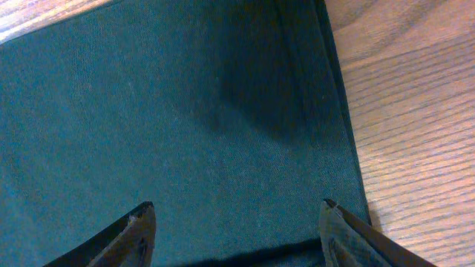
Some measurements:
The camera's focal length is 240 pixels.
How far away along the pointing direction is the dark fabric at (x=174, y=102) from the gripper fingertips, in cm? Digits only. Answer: 6.9
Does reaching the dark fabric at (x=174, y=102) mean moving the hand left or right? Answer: left
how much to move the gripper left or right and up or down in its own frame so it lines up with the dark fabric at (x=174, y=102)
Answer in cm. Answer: 3.8 left, then 2.6 up
